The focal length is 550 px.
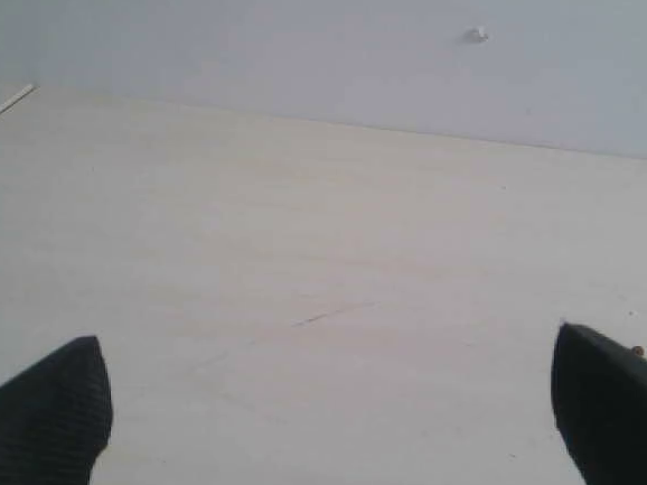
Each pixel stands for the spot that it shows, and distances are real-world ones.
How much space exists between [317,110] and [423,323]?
36.8 centimetres

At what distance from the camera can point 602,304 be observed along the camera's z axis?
446 millimetres

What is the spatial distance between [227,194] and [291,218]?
7.2 centimetres

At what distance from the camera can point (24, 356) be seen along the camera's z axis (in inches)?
13.60

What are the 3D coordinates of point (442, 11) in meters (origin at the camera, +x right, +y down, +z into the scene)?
(0.132, -0.255, 0.603)

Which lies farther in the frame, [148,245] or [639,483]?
[148,245]

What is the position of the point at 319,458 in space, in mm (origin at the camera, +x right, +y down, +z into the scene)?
(-2, 119, 309)

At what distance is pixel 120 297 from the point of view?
0.40 meters

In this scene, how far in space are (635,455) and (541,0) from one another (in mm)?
603

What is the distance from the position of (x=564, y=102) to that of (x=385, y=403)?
0.48m

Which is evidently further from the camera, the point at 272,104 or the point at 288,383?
the point at 272,104

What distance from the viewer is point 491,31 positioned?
61.2cm

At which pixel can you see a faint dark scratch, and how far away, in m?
[334, 313], 0.406 m

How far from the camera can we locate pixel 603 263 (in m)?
0.49

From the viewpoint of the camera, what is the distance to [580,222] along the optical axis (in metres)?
0.55

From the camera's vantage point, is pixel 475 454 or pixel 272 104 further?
pixel 272 104

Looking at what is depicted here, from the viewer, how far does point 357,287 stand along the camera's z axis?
0.43m

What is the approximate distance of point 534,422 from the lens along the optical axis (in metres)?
0.34
